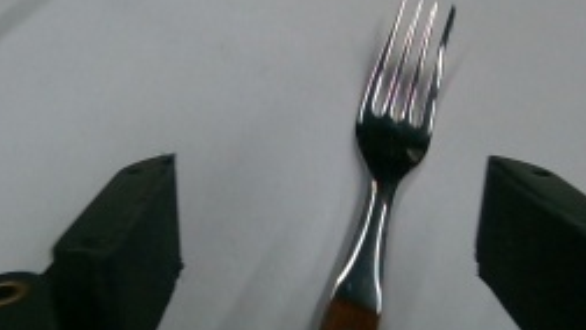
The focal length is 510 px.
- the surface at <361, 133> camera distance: 15.9 centimetres
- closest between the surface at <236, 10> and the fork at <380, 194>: The fork at <380, 194>
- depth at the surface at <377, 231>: 13.9 centimetres
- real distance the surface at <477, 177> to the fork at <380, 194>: 3.3 centimetres
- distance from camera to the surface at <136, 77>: 16.6 centimetres
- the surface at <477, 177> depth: 15.6 centimetres
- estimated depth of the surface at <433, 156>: 15.9 centimetres
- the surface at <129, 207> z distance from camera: 7.8 centimetres
